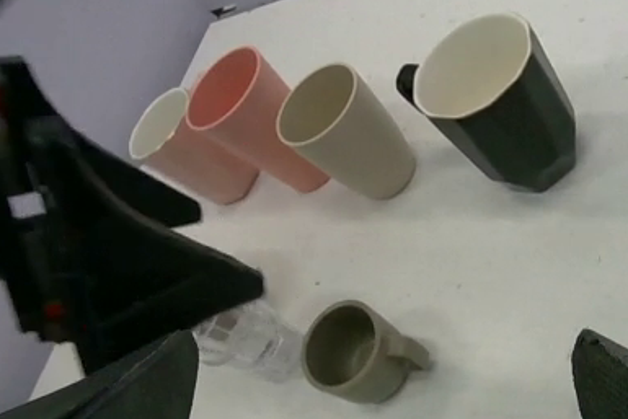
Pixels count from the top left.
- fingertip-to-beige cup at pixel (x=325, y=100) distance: 40 cm
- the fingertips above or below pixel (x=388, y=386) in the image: Above
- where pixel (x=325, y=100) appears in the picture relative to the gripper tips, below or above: Above
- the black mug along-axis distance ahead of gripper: 27 cm
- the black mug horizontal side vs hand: Right
